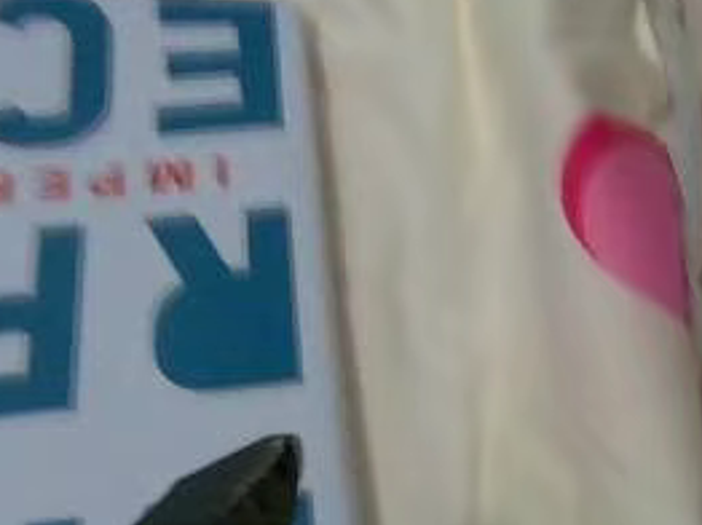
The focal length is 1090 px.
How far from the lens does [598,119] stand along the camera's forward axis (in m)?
0.21

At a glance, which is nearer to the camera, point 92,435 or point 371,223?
point 92,435

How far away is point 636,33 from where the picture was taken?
0.23 m

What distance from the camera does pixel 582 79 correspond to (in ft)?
0.72

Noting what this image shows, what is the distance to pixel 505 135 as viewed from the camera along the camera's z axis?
217mm

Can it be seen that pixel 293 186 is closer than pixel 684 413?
No

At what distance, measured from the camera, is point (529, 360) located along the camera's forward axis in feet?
0.61

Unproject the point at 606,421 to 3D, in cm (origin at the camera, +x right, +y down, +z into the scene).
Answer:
(4.2, 2.7, 17.7)

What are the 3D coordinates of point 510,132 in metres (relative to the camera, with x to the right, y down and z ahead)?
(0.031, -0.025, 0.217)

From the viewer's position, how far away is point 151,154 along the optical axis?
22.5 cm

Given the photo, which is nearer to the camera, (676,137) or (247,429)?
(247,429)

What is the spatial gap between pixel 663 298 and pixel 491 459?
4.1 centimetres

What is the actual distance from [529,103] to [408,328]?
0.06 meters

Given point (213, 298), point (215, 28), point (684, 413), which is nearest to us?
point (684, 413)

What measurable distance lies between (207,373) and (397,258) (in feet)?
0.14

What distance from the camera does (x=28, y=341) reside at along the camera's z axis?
0.20 meters

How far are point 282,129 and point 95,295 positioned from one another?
52 mm

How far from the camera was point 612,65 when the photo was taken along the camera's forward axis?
0.733ft

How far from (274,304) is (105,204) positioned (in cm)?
4.0

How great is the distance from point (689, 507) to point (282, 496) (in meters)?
0.09

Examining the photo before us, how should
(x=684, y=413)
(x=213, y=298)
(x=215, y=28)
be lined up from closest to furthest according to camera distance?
1. (x=684, y=413)
2. (x=213, y=298)
3. (x=215, y=28)

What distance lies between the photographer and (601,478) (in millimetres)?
172

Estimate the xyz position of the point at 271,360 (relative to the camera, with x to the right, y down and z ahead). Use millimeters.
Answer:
(-13, 17, 193)
